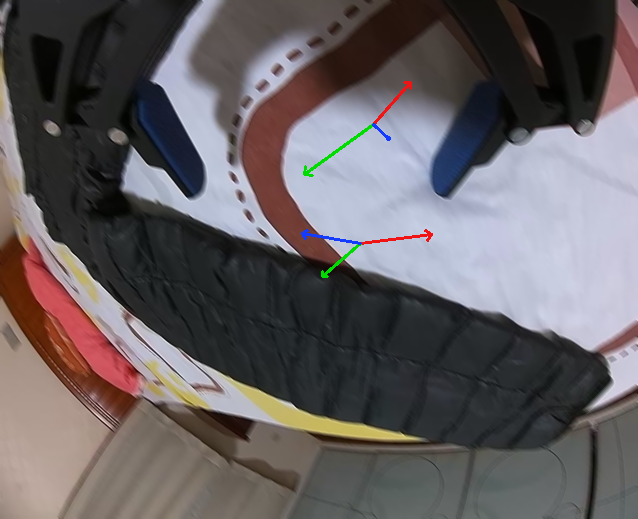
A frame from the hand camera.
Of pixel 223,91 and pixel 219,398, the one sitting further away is pixel 219,398.
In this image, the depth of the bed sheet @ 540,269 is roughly 10.4 centimeters.
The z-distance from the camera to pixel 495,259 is 11.4 centimeters.
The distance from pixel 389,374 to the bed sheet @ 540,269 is 11.8 centimeters.
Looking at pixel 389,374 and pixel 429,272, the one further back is pixel 389,374.
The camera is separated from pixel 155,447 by 115.0 centimeters.
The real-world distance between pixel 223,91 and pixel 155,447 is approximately 186.5 centimeters.
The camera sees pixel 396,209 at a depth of 12.2 centimeters.
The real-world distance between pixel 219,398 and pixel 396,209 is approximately 51.7 centimeters.
